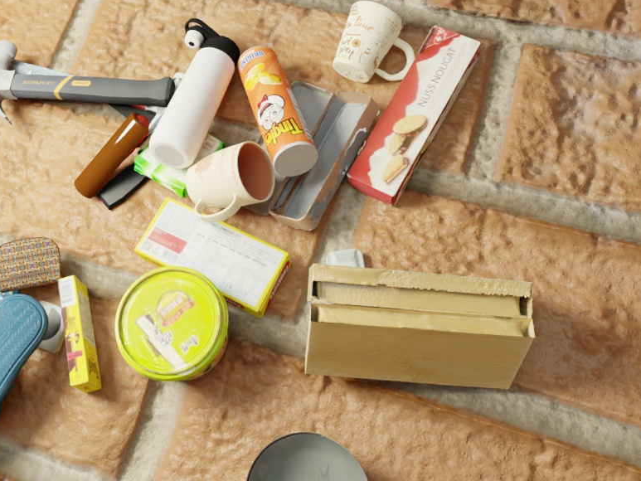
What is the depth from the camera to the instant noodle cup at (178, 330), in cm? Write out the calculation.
Opposite edges: (115, 323), (228, 323)
True size parallel to the image plane ~ 14.8 cm
Apparent size = 228 - 115 = 113 px
Focal length ~ 760 px
Distance from the camera = focal length * true size / apparent size = 760 * 14.8 / 113 = 99.5 cm
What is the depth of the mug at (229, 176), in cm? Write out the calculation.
Opposite edges: (190, 200), (270, 161)
True size parallel to the image plane ~ 12.1 cm
Apparent size = sqrt((270 - 190)**2 + (200 - 161)**2) = 89 px
Distance from the camera = focal length * true size / apparent size = 760 * 12.1 / 89 = 103.3 cm
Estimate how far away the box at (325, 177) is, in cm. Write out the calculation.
Opposite edges: (338, 92), (289, 226)
True size parallel to the image plane ~ 20.4 cm
Apparent size = sqrt((338 - 289)**2 + (226 - 92)**2) = 143 px
Distance from the camera = focal length * true size / apparent size = 760 * 20.4 / 143 = 108.4 cm
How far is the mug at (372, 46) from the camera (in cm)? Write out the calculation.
Opposite edges: (366, 0), (366, 83)
True size parallel to the image plane ~ 12.2 cm
Apparent size = 83 - 0 = 83 px
Distance from the camera = focal length * true size / apparent size = 760 * 12.2 / 83 = 111.7 cm
